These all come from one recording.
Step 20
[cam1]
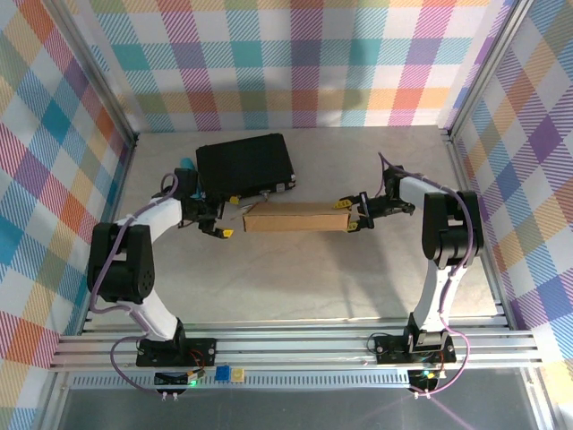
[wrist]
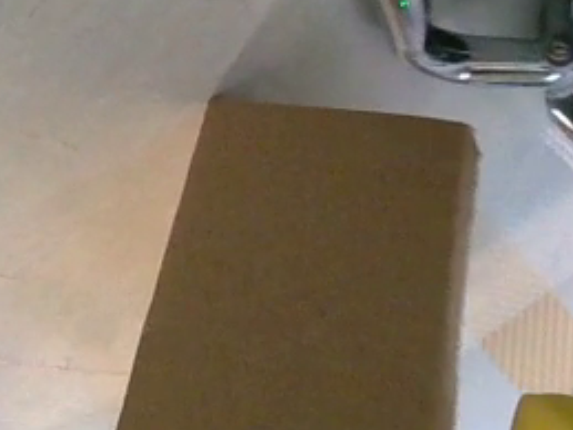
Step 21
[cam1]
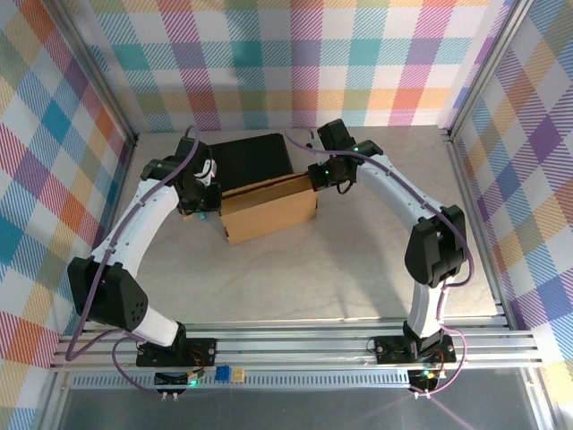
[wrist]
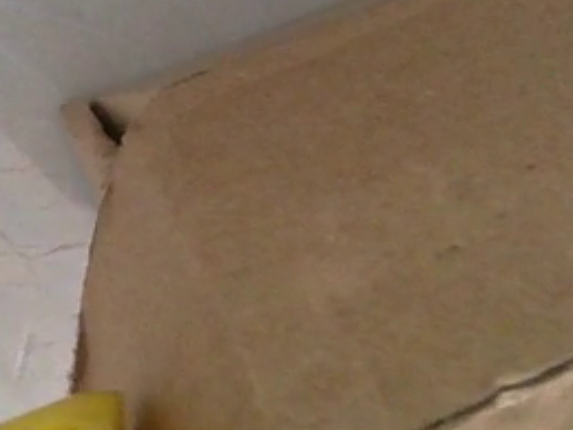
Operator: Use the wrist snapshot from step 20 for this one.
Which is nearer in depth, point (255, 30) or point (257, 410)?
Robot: point (257, 410)
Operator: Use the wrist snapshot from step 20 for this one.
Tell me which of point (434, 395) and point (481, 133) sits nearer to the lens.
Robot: point (434, 395)
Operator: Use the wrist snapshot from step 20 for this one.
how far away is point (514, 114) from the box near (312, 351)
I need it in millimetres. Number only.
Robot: 191
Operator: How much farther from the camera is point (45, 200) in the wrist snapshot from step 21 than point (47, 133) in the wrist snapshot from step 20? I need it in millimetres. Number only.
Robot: 108
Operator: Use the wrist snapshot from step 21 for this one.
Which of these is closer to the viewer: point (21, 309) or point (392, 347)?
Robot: point (392, 347)
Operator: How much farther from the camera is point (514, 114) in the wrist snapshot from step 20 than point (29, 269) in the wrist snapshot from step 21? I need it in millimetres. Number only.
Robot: 51
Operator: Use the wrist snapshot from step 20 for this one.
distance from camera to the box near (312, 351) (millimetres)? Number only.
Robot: 143
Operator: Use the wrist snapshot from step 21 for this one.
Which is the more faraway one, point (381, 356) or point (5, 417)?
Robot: point (5, 417)
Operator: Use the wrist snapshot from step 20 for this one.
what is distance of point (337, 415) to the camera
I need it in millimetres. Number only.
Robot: 139
